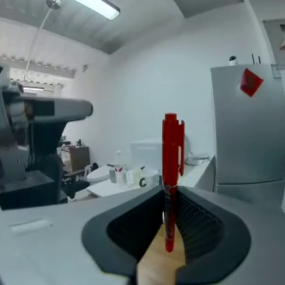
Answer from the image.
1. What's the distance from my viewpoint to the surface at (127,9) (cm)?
133.4 centimeters.
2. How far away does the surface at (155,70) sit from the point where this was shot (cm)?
165.5 centimeters.
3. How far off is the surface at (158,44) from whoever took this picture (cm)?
157.3 centimeters.
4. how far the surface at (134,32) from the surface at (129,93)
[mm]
1155 millimeters.
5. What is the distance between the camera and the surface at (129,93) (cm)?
202.6 centimeters.
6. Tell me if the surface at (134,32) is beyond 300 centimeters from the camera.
Nope.
